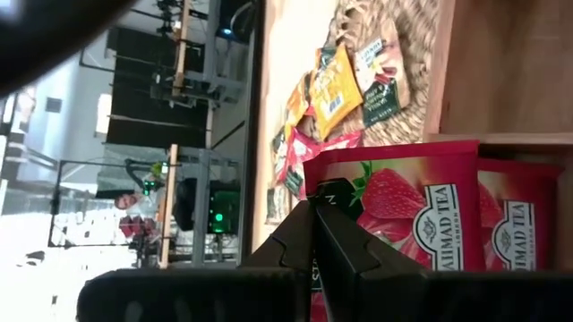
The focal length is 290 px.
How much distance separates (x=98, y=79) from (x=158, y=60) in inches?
30.55

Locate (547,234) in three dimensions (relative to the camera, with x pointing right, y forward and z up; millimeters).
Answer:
(106, 118, -29)

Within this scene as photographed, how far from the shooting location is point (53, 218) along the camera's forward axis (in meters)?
3.05

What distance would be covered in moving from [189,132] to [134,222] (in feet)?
5.09

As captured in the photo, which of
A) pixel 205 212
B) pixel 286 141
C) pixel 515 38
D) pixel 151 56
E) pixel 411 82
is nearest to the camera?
pixel 515 38

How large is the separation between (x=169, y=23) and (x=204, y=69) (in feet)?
3.08

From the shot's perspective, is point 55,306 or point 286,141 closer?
point 286,141

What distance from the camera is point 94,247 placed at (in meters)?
3.19

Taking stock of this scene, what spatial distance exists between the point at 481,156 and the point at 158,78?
4188mm

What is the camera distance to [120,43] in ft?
12.27

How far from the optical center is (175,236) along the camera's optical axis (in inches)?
107.36

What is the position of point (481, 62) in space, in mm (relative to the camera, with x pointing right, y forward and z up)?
(93, 139, 49)

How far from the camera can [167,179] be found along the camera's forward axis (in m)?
2.72

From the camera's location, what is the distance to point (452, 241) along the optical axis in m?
0.11

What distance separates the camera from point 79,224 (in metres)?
3.16

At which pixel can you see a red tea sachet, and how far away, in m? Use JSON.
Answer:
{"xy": [393, 206], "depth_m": 0.108}

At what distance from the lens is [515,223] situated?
0.12 meters

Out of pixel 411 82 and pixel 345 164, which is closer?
pixel 345 164
